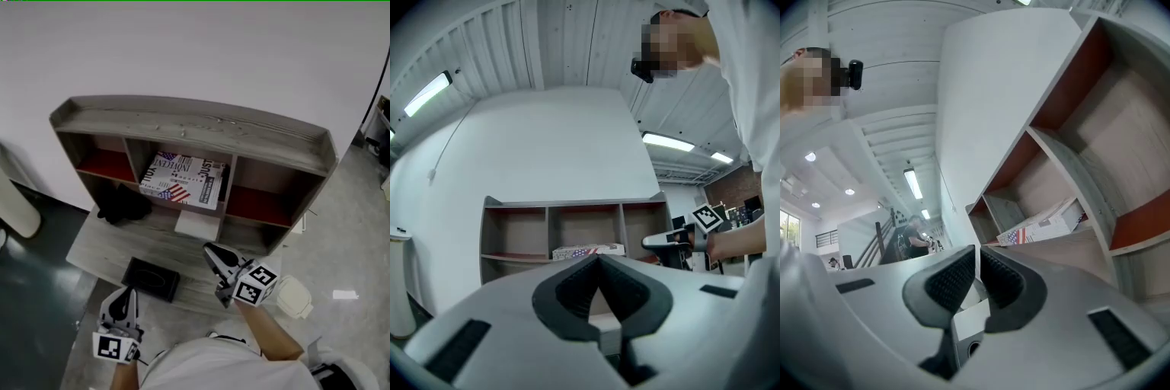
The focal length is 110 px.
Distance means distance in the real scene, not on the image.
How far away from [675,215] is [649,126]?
298.3cm

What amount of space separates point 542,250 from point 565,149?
24.76 inches

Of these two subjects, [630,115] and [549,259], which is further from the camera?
[630,115]

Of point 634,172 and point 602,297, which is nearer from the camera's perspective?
point 602,297

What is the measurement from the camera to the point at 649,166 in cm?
73.5

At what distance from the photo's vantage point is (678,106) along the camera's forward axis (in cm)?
128.6

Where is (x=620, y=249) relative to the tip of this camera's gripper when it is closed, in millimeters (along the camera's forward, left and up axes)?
(271, -106, -145)

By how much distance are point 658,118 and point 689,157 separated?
5.981ft

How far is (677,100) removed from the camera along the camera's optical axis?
3.930 ft

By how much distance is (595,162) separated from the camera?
727 millimetres

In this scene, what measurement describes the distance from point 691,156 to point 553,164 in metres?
3.666

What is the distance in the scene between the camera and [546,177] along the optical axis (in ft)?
2.230

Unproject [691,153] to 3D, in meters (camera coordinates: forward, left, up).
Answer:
(2.268, -2.880, 1.135)

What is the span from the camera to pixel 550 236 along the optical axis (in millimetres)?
449

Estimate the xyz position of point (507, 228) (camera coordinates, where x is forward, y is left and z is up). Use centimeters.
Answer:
(54.7, 41.8, -17.8)

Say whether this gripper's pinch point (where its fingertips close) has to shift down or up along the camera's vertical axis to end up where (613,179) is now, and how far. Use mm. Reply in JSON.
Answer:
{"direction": "up", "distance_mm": 146}

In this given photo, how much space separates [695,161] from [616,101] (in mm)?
3353

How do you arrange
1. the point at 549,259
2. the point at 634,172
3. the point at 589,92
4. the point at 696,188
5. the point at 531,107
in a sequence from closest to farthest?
the point at 549,259
the point at 634,172
the point at 531,107
the point at 589,92
the point at 696,188

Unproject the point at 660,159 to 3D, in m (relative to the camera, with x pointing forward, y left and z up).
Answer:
(2.582, -1.957, 0.948)

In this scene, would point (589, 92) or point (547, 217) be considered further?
point (589, 92)

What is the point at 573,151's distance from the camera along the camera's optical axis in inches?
29.66

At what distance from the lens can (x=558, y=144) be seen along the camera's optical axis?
76.9 centimetres

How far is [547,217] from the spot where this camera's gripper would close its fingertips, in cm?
37.9

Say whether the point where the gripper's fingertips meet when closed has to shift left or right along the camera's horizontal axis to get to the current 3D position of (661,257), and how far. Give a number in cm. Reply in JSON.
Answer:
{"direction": "right", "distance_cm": 17.1}

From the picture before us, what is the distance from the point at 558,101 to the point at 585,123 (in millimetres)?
486

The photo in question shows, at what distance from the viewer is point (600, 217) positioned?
592 mm

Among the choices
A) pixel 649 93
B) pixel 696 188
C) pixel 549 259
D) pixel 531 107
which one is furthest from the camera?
pixel 696 188
